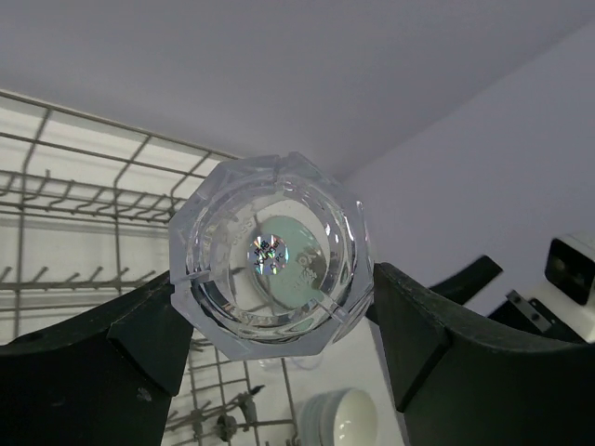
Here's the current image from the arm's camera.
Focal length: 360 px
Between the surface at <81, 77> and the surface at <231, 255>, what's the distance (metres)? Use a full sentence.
The direct distance between the surface at <81, 77> and the surface at <231, 255> works out to 0.541 m.
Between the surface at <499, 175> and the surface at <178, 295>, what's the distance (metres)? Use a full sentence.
The direct distance between the surface at <499, 175> and the surface at <178, 295> works out to 0.798 m.
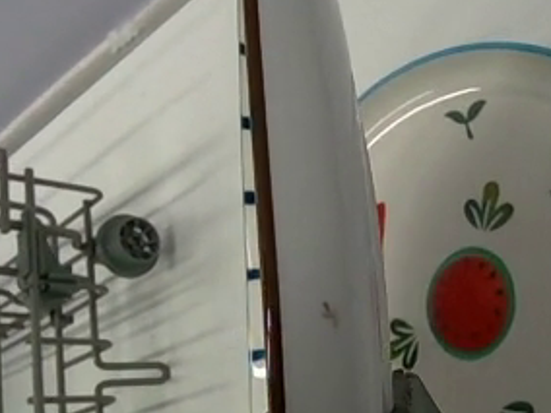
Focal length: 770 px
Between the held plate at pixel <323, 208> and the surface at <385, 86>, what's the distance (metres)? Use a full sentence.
The direct distance between the held plate at pixel <323, 208> and the surface at <385, 86> works out to 0.244 m.
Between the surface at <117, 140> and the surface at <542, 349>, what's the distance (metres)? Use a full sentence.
The direct distance between the surface at <117, 140> and the surface at <542, 349> works out to 0.338 m.
